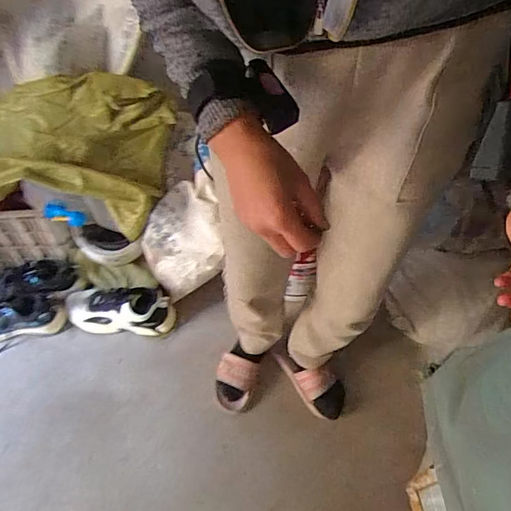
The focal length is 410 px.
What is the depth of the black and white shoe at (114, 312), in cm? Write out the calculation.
Edge pixels: (67, 312), (175, 312)
Physical size across the view: about 28.3 cm
Size in the image = 175 - 67 = 108 px
Depth = focal length * physical size / size in the image = 410 * 28.3 / 108 = 107.4 cm
